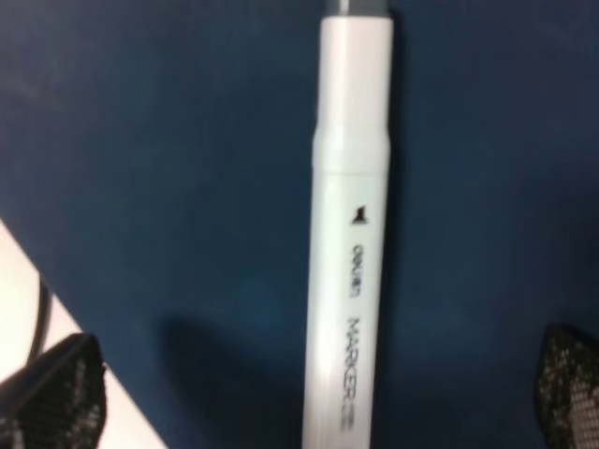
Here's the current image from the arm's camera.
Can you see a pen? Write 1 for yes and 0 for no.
1

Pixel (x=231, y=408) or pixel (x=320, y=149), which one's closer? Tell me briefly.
Looks like pixel (x=320, y=149).

